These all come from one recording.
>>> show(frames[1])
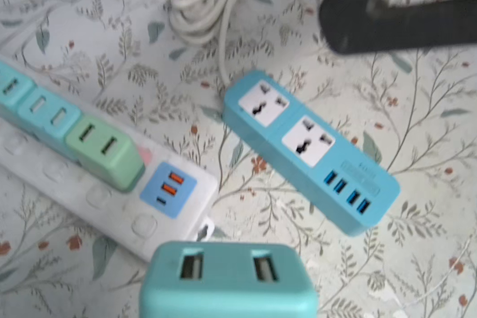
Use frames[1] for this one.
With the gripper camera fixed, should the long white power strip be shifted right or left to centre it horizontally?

Right.

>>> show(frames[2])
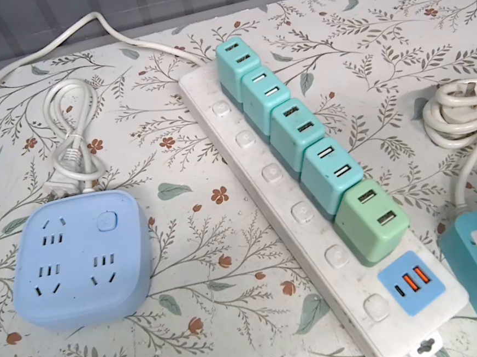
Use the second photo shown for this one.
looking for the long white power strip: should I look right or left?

Right.

